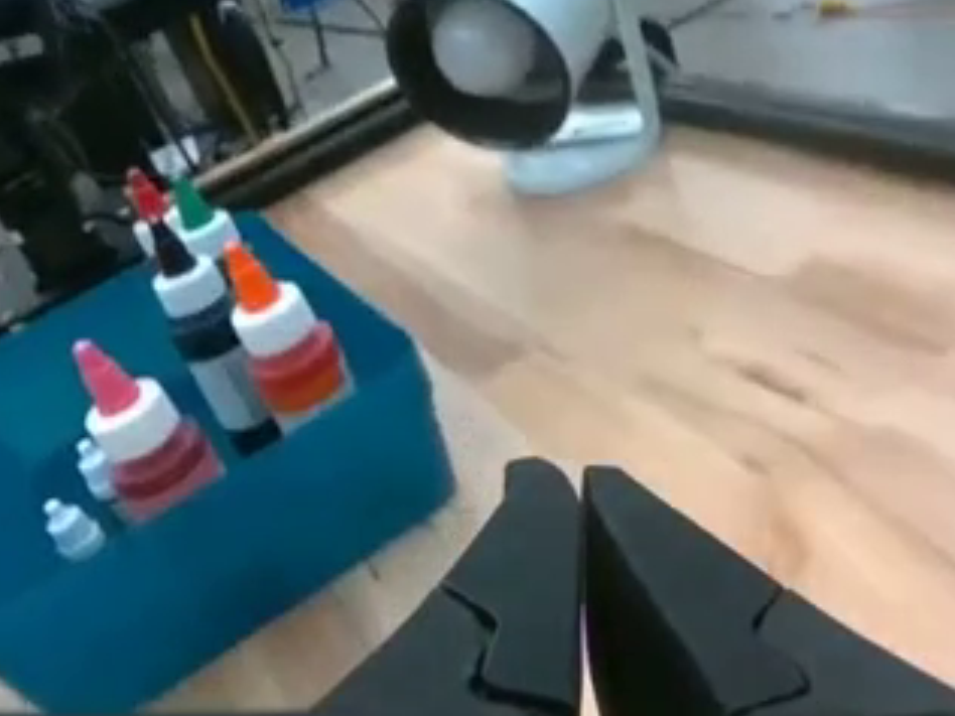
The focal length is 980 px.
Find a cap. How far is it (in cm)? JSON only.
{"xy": [110, 388], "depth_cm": 32.0}
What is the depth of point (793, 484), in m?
0.328
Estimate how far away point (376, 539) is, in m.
0.369
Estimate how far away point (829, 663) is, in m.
0.063
